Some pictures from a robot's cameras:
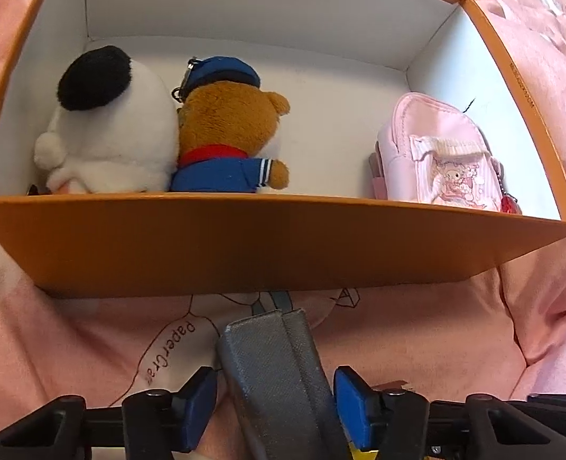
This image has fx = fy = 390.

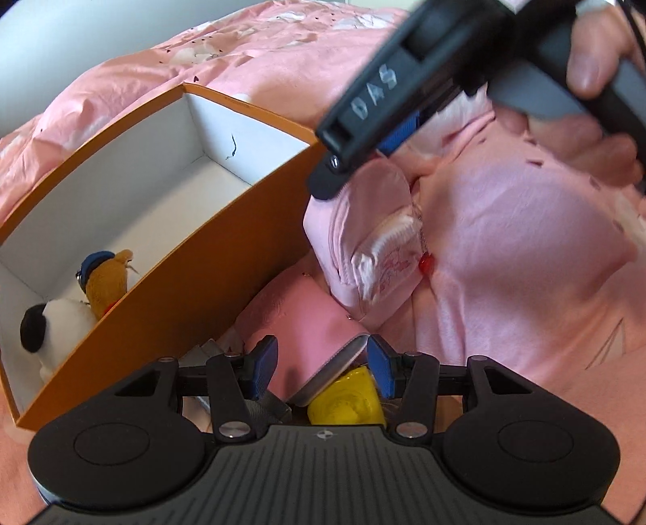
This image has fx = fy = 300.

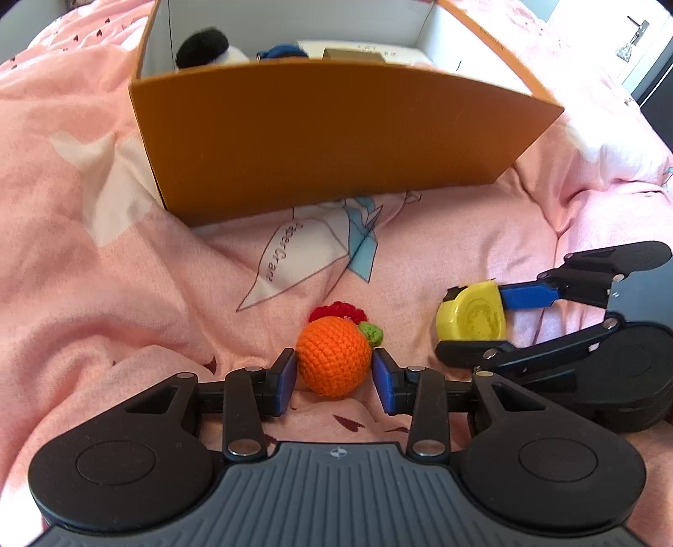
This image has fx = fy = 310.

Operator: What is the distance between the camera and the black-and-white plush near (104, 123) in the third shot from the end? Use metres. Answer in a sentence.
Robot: The distance from the camera to the black-and-white plush near (104, 123) in the third shot from the end is 0.149 m.
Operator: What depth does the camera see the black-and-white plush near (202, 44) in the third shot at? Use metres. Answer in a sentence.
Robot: The picture puts the black-and-white plush near (202, 44) in the third shot at a depth of 0.122 m.
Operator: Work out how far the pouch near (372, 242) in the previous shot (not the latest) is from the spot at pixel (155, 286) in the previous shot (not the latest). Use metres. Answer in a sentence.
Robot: The pouch near (372, 242) in the previous shot (not the latest) and the spot at pixel (155, 286) in the previous shot (not the latest) are 0.124 m apart.
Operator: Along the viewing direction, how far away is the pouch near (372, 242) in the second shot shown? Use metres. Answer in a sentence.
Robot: Measured from the camera, the pouch near (372, 242) in the second shot shown is 0.175 m away.
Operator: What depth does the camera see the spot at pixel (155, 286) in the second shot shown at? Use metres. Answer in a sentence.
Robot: Along the camera's viewing axis, the spot at pixel (155, 286) in the second shot shown is 0.141 m out.
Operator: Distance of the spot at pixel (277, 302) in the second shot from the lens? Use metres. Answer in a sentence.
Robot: The distance from the camera to the spot at pixel (277, 302) in the second shot is 0.219 m.
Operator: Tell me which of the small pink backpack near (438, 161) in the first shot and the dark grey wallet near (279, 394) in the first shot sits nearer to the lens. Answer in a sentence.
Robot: Between the small pink backpack near (438, 161) in the first shot and the dark grey wallet near (279, 394) in the first shot, the lens is nearest to the dark grey wallet.
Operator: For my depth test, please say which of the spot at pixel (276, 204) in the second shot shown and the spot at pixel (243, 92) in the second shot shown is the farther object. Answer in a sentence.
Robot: Of the spot at pixel (276, 204) in the second shot shown and the spot at pixel (243, 92) in the second shot shown, the more remote from the camera is the spot at pixel (243, 92) in the second shot shown.
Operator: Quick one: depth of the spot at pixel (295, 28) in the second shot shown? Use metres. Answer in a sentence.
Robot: The spot at pixel (295, 28) in the second shot shown has a depth from the camera of 0.652 m.
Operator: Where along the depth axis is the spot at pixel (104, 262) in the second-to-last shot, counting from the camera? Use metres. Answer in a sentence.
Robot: As far as I can tell, the spot at pixel (104, 262) in the second-to-last shot is 0.203 m from the camera.
